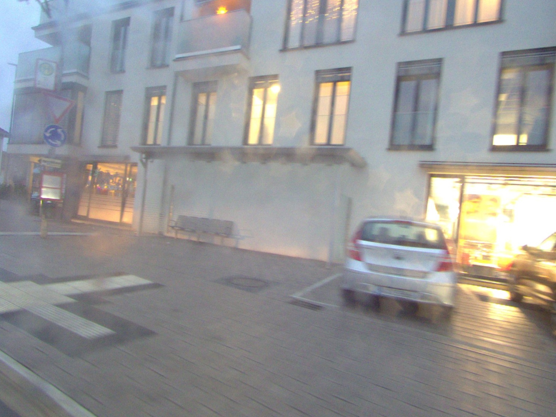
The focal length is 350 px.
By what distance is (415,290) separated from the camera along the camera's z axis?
200 inches

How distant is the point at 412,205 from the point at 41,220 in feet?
48.9

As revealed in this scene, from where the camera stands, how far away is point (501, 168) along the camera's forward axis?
881cm

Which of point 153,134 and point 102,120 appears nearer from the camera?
point 153,134

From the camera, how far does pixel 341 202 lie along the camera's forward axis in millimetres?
10670

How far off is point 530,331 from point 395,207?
16.8ft

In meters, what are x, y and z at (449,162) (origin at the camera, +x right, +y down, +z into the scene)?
(4.46, -1.15, 9.30)

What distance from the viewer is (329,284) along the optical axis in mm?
7120

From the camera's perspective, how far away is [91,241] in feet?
30.7

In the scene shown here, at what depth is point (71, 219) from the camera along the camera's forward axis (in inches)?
635

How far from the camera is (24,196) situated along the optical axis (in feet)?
56.7

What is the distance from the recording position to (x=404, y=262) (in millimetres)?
5199

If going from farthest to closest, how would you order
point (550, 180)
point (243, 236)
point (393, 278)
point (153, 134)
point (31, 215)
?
1. point (31, 215)
2. point (153, 134)
3. point (243, 236)
4. point (550, 180)
5. point (393, 278)

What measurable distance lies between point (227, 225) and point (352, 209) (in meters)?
4.43

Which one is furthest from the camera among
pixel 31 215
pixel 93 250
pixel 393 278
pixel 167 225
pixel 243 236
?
pixel 31 215

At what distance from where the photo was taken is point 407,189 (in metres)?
9.92

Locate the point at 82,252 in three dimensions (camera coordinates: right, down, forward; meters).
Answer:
(-4.29, 0.93, 7.56)

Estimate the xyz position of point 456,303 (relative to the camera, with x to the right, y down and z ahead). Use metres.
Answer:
(2.47, 1.26, 4.90)

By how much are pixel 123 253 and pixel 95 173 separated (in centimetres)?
944

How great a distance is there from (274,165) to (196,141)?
361 cm

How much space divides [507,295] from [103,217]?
15022 millimetres

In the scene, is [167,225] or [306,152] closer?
[306,152]

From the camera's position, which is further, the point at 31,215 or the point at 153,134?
the point at 31,215
